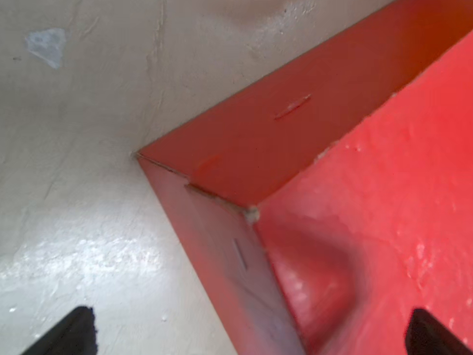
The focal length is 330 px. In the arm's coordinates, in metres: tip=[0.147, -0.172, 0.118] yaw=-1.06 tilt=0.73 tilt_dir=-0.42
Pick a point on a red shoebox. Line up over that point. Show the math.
Red shoebox: pixel (460, 210)
Spot straight below the gripper: (143, 227)
Offset right in the image ≈ 0.100 m
Offset up in the image ≈ 0.019 m
Image right, in the arm's axes = (cos(yaw), sin(yaw)) = (cos(-1.06), sin(-1.06)) = (0.489, -0.872)
Image up, in the arm's axes = (-sin(yaw), cos(yaw)) = (0.872, 0.489)
Move = offset right * image right + offset up * image up = 0.100 * (0.489, -0.872) + 0.019 * (0.872, 0.489) = (0.065, -0.078) m
New position = tip + move = (0.147, -0.172) + (0.065, -0.078) = (0.212, -0.250) m
Length of the move = sqrt(0.065^2 + (-0.078)^2) = 0.102 m
Already lined up (within 0.02 m)? 0.102 >= 0.02, so no
